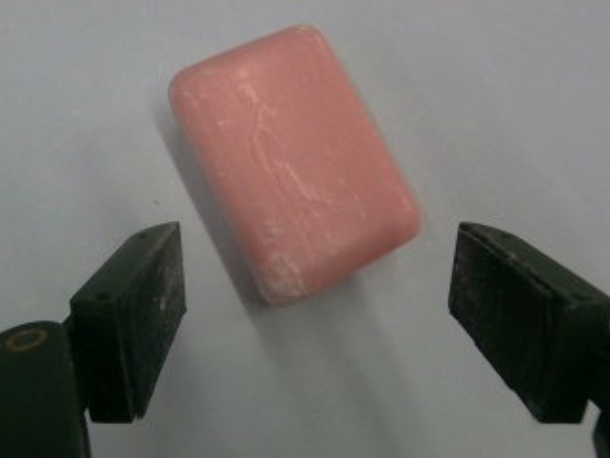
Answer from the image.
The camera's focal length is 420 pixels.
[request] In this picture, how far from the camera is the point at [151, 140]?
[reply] about 14.0cm
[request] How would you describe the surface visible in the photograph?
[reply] It is a plain, smooth, light grey surface.
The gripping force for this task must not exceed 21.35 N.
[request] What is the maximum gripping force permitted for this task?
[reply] The maximum permitted gripping force is 21.35 N.
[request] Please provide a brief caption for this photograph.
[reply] Pink soap-like bar before a robotic gripper
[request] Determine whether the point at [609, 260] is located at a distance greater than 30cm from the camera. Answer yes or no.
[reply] no
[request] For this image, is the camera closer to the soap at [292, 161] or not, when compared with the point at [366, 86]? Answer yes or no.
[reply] yes
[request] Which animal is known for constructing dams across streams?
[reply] The beaver
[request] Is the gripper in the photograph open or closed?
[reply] The gripper is open.
